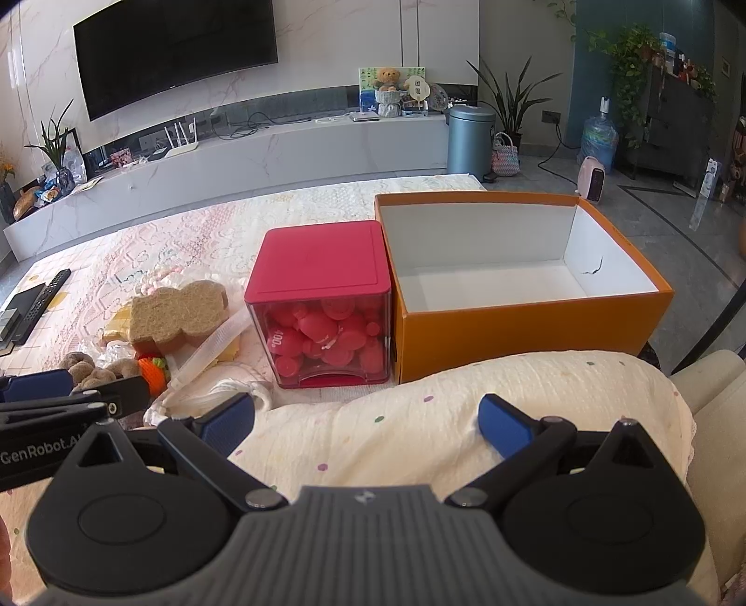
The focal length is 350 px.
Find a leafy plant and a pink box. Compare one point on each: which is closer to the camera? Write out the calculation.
Leafy plant: at (511, 104), depth ≈ 165.2 cm
Pink box: at (317, 297), depth ≈ 26.2 cm
Compare the depths: 26.2 < 165.2
Answer: pink box
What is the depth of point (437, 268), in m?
0.464
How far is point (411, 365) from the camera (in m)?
0.278
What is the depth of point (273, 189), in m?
1.719
